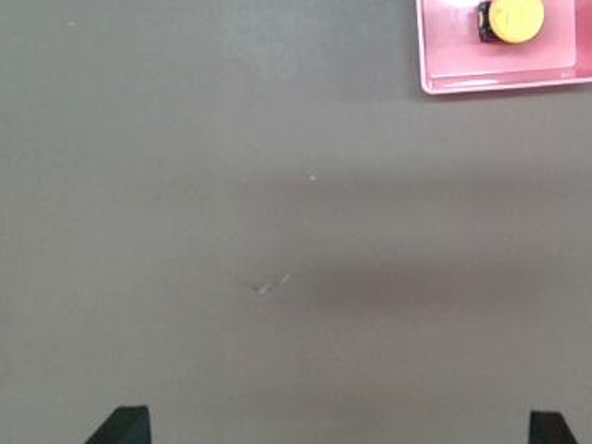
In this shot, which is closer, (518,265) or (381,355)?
(518,265)

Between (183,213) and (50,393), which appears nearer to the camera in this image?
(183,213)

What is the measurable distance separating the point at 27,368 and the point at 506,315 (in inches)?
17.60

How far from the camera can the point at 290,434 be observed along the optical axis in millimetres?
625

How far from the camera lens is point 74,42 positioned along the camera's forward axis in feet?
1.85

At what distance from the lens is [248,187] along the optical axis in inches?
22.60

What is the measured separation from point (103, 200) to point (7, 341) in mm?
168

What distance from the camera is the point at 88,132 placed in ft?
1.91

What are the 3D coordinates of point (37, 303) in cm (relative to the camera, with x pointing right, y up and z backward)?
(-23.2, -7.3, -62.7)

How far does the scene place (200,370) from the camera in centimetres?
62.1

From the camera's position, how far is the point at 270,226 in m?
0.58

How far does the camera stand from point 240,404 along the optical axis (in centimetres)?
62.5

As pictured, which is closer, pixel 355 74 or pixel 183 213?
pixel 355 74

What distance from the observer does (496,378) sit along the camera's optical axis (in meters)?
0.58

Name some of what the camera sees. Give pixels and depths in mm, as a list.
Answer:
- button (518, 14): 433 mm

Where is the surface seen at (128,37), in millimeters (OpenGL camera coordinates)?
(-138, 156, -557)

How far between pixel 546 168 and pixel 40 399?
51.4 cm

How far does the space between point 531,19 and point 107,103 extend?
35.7 cm
